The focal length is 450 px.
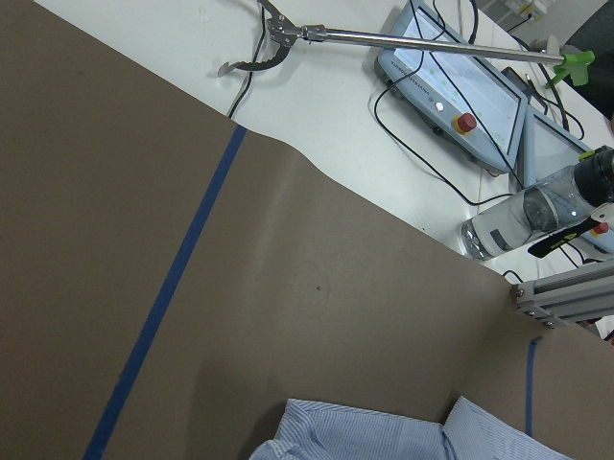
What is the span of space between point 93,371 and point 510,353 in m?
0.418

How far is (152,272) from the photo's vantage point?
0.332 metres

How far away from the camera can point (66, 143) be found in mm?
333

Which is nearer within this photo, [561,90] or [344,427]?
[344,427]

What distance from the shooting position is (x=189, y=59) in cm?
54.4

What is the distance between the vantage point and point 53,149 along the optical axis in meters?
0.327

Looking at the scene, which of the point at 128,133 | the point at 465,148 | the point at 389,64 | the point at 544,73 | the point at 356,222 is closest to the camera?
the point at 128,133

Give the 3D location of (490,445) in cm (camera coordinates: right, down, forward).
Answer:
(17.7, 20.6, 43.1)

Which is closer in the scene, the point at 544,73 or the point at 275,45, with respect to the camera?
the point at 275,45

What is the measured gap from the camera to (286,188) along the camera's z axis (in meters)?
0.418

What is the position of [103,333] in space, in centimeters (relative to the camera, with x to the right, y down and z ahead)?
(-13.9, 6.9, 30.3)

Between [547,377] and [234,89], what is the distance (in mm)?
506

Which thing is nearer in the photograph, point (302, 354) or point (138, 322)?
point (138, 322)

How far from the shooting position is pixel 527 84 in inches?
35.60

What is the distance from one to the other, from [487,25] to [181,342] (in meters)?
0.961

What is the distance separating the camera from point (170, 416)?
306 millimetres

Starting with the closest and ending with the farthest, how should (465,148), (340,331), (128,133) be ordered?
(128,133) < (340,331) < (465,148)

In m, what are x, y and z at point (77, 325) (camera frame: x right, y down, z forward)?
(-0.153, 0.062, 0.297)

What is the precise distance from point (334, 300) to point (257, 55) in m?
0.370

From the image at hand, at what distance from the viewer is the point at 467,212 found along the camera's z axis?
27.66 inches

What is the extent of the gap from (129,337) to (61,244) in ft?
0.261

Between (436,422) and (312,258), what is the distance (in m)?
0.192

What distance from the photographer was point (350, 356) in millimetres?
392
